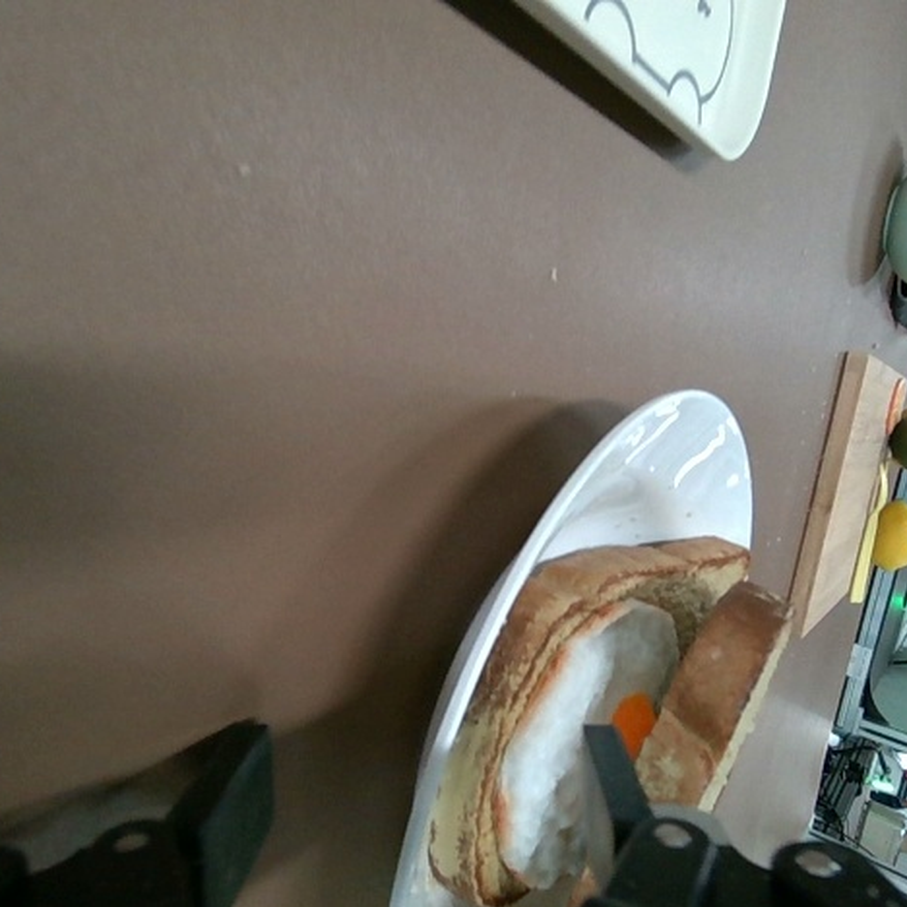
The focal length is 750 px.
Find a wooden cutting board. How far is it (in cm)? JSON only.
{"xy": [851, 456], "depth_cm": 61.8}
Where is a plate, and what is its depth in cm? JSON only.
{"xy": [667, 475], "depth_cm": 24.8}
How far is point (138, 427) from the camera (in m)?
0.12
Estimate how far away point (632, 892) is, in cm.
9.5
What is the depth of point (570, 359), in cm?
22.3
